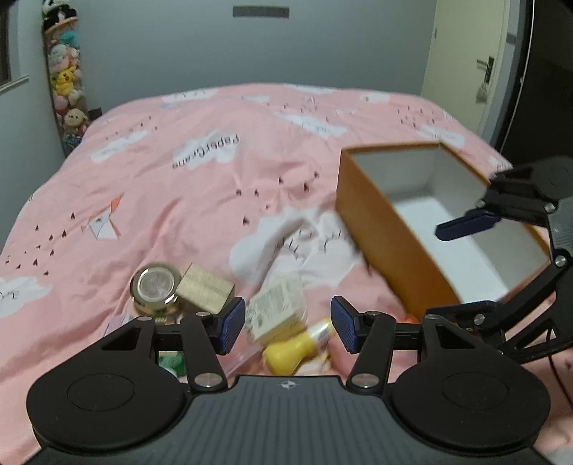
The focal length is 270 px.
Operator: How far back from the lens is the yellow bottle at pixel (297, 349)? I need it in meters.
Robot: 0.259
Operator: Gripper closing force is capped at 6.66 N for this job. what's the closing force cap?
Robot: 6.66 N
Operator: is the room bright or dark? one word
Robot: Bright
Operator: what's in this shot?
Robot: A black gripper over a pink patterned bed with an open cardboard box and a handful of small items, plus another black robot arm at the right.
Operator: I wonder if the door at pixel (466, 64) is further away from the camera than the wooden block at pixel (204, 288). (yes/no)
Robot: Yes.
Operator: I need to know which of the bedspread at pixel (215, 179) and the open orange box at pixel (376, 229) is farther from the camera.
Robot: bedspread
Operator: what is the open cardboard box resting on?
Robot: It's resting on the pink patterned bedspread.
